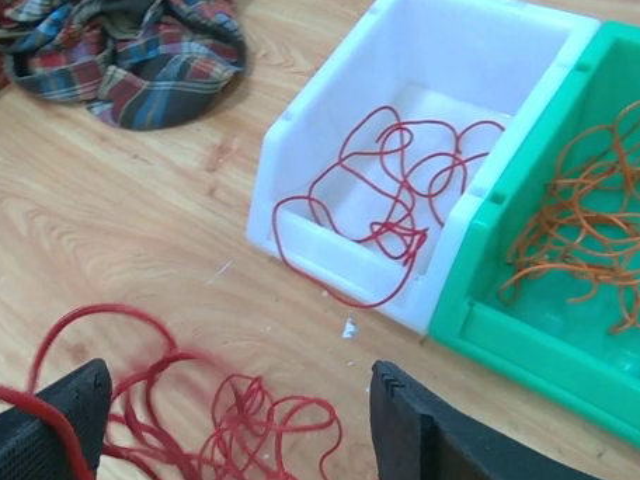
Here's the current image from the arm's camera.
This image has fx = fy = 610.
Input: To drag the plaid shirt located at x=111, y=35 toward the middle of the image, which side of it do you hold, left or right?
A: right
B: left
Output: A
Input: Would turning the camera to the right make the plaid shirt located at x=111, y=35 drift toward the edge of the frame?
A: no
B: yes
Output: B
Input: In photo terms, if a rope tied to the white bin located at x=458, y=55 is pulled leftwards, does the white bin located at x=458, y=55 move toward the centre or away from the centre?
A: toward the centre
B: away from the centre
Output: A
